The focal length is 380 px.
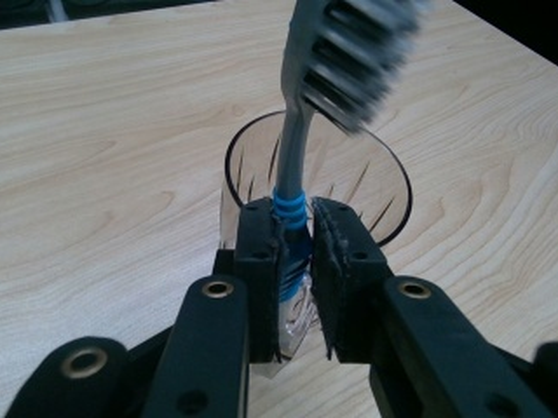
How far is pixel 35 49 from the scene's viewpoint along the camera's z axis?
318 mm

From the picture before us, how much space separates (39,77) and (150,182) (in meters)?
0.15

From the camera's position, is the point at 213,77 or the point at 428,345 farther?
the point at 213,77

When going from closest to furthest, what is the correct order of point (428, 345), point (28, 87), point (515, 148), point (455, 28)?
point (428, 345)
point (28, 87)
point (515, 148)
point (455, 28)

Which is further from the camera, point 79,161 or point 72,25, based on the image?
point 72,25

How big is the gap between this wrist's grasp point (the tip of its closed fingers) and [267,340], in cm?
3.9

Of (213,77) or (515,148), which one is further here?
(515,148)

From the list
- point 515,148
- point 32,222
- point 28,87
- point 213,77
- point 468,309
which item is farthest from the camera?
point 515,148

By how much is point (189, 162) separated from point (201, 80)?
102 mm

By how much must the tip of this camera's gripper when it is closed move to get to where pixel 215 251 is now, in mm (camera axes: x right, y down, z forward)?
(-43, 19, 123)

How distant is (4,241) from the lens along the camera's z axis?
21.2cm

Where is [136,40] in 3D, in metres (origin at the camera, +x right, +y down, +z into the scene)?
(-0.137, -0.161, 0.354)

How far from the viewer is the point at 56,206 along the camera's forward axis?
0.763 ft

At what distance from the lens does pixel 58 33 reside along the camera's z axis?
338 mm

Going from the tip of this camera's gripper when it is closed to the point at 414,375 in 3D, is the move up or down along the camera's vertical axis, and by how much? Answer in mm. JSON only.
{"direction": "down", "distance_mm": 18}

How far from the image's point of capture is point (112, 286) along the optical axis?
0.21 metres

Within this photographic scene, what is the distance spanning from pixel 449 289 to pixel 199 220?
0.17m

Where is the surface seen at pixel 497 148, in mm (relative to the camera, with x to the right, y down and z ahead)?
(202, -56, 361)

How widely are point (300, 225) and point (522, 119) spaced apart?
394 mm

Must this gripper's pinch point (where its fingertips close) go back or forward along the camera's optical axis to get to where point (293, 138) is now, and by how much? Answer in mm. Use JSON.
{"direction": "back", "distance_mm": 21}

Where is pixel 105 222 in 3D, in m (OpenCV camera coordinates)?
(-0.110, 0.008, 0.233)

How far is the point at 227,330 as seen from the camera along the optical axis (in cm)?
6.1

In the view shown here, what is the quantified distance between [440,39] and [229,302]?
1.675 feet

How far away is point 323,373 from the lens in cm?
20.6

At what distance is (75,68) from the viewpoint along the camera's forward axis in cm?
31.3

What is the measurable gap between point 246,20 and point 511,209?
323mm

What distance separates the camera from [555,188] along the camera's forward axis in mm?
341
